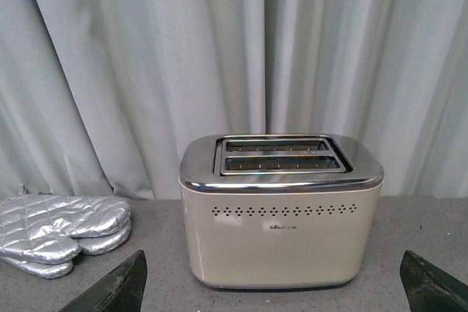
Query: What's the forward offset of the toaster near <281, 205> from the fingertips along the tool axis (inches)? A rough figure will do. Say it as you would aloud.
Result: nine inches
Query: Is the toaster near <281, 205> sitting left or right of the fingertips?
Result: right
